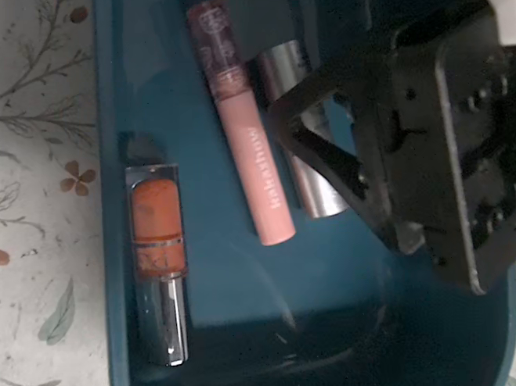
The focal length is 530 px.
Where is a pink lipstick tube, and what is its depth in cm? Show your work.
Position in the image: (212, 33)
Opposite edges: (202, 2), (280, 242)
Size in the image = √((280 - 202)² + (242 - 2)²) = 252 px
Real size ≈ 10.3 cm
Distance from the camera = focal length · real size / size in the image = 530 · 10.3 / 252 = 21.7 cm
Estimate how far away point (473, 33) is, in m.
0.133
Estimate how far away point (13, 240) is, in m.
0.211
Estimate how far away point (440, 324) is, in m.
0.240
